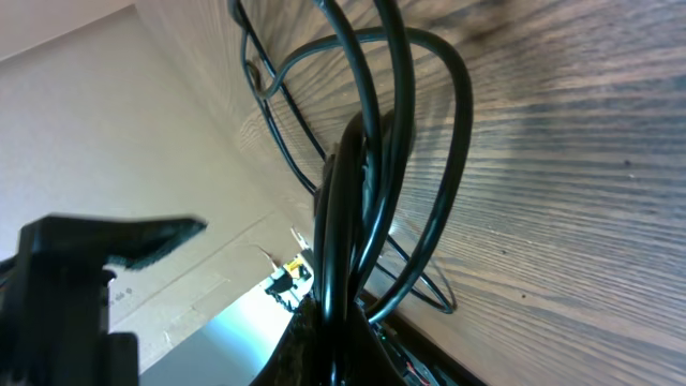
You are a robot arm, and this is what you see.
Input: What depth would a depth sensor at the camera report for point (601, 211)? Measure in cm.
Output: Close to 10.6cm.
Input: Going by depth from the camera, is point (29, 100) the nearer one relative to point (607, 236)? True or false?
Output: False.
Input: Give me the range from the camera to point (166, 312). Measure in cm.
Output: 90.4cm, roughly.
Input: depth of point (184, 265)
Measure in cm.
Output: About 91.5cm.
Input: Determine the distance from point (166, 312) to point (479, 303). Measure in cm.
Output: It's about 89.9cm.
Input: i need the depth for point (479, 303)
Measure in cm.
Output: Around 23.2cm.
